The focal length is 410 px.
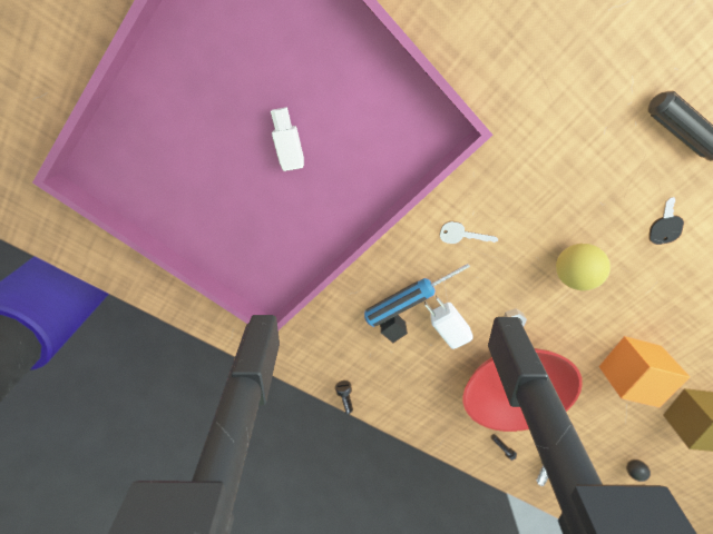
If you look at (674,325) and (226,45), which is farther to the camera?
(674,325)

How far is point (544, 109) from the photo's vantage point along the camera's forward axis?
322mm

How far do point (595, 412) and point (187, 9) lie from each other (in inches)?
23.03

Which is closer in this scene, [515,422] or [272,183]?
[272,183]

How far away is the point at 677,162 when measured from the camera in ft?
1.127

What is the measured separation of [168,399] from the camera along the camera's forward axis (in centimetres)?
72.4

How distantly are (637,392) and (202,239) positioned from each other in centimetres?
45.5

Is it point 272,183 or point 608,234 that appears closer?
point 272,183

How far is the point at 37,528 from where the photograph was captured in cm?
50.1

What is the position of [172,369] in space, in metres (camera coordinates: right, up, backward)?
(-0.345, -0.193, -0.771)

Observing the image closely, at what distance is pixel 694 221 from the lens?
1.219 feet

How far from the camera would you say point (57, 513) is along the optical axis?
20.58 inches

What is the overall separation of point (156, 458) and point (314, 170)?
1.827 ft

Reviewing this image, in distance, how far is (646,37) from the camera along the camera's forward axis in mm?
296

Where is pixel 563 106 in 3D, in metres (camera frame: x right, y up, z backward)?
(0.161, 0.125, -0.320)

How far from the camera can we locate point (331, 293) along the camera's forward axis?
1.353 ft

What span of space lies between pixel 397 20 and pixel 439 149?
0.098 meters
